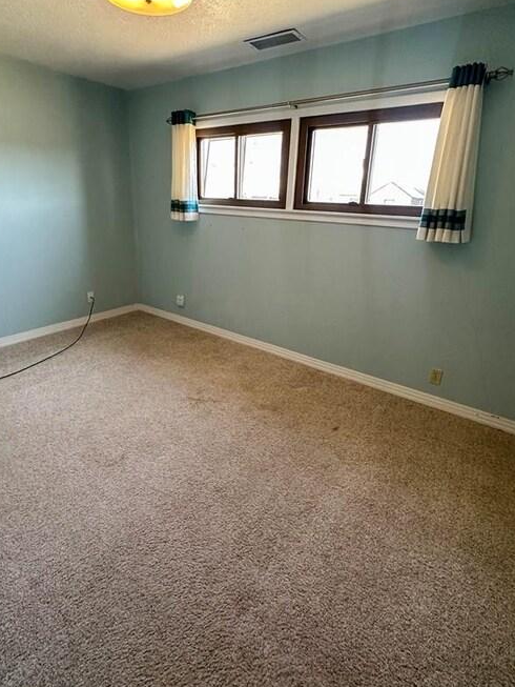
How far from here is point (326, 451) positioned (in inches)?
82.8

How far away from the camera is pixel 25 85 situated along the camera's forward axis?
106 inches

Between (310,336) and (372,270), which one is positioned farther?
(310,336)

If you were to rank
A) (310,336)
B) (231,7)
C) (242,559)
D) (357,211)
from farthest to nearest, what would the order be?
1. (310,336)
2. (357,211)
3. (231,7)
4. (242,559)

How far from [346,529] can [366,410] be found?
3.25 feet

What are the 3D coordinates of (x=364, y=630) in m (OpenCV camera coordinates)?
(0.34, 0.93, 1.30)

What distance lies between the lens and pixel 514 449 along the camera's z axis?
2220mm

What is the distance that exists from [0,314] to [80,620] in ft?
9.21

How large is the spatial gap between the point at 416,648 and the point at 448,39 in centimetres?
290

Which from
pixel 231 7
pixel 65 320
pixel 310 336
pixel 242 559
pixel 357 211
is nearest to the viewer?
pixel 242 559

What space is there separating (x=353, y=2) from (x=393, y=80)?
1.76 ft

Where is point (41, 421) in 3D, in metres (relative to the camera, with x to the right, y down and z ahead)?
(-1.36, 0.47, 2.18)

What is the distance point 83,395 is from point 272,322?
5.42ft

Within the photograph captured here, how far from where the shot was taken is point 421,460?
2.09 metres

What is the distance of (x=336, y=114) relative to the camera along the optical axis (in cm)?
241

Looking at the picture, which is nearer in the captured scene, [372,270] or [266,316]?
[372,270]

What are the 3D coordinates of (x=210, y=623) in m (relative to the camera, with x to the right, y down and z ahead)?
(-0.16, 0.91, 1.27)

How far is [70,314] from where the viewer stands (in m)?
3.61

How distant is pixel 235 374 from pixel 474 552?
178cm

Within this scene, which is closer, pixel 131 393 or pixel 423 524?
pixel 423 524

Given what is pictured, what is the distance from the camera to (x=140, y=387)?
8.53 ft

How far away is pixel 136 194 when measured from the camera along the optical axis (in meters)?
3.79

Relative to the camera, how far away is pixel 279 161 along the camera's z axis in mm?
2798
